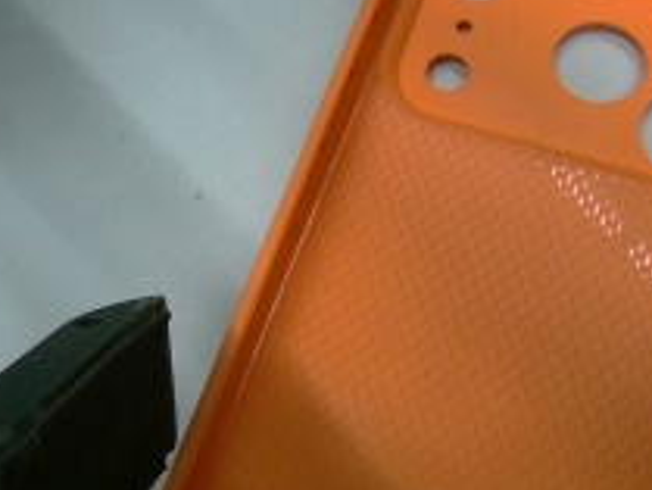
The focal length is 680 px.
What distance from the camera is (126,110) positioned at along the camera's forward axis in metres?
0.13

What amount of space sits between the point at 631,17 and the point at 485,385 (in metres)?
0.07

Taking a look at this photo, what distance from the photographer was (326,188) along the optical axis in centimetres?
11.9

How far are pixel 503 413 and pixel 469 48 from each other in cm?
6.6

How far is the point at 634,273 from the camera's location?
0.10 meters

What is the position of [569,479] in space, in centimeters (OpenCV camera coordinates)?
(3.6, 3.5, 9.6)

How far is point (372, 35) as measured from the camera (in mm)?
124

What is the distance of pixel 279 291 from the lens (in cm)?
11.4

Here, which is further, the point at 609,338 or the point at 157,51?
the point at 157,51

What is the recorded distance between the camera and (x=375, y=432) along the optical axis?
0.341ft

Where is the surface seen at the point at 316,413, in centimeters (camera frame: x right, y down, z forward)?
(-0.1, 2.6, 10.6)

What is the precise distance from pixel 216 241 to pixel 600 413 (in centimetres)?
6.9

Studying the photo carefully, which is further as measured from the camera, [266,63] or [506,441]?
[266,63]

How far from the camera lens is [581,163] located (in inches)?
4.45

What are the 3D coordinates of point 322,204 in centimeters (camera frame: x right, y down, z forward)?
(0.0, -0.7, 11.8)

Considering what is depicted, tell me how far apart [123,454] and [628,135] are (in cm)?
9.3

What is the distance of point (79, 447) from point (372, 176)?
0.224 ft

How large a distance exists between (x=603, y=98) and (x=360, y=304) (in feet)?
0.19

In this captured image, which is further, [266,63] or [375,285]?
[266,63]

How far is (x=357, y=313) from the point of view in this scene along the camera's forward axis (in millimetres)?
111

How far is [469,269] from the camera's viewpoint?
4.34 inches
